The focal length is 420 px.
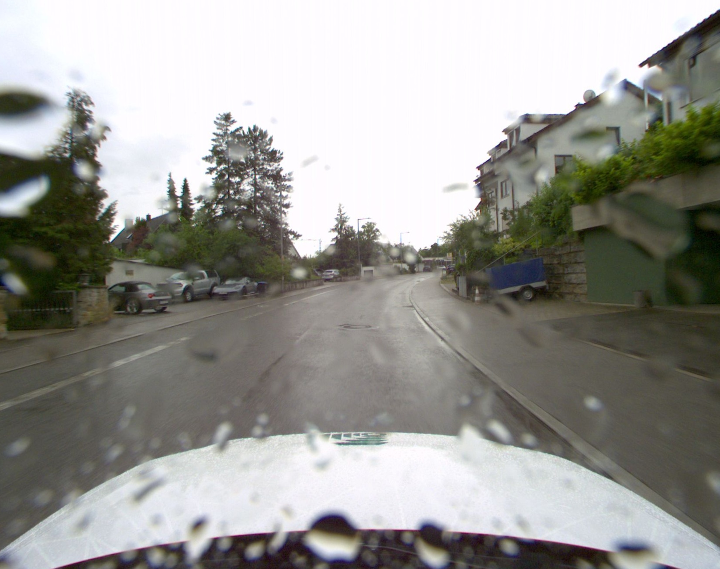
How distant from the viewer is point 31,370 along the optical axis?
6789mm

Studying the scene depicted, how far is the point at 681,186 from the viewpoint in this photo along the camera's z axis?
1061 cm

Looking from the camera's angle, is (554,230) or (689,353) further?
(554,230)

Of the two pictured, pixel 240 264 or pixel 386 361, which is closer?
pixel 386 361

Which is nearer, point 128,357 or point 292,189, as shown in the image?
point 128,357

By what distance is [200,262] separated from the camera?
30.2 m

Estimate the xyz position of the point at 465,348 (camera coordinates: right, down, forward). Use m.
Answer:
(2.07, 1.24, 8.52)

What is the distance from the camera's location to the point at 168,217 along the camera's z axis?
51.6 meters

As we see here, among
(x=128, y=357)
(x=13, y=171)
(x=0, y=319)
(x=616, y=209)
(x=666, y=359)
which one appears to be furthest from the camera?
(x=13, y=171)

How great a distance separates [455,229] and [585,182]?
10776mm

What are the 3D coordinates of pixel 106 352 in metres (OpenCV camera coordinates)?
(-5.13, 1.35, 8.42)

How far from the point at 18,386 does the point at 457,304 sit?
611 inches

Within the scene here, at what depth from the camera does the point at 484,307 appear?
54.5ft

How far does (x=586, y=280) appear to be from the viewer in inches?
603

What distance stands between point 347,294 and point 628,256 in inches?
716

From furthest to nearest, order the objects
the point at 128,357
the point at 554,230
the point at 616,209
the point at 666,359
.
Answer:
the point at 554,230 → the point at 616,209 → the point at 128,357 → the point at 666,359

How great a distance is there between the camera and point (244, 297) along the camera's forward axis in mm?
23689

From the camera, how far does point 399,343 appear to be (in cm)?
938

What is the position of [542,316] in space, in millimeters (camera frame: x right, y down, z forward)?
(5242, 893, 12449)

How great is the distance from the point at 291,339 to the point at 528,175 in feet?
85.6

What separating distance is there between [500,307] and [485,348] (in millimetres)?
8228

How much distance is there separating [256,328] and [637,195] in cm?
1138

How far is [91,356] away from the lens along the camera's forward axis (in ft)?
26.2
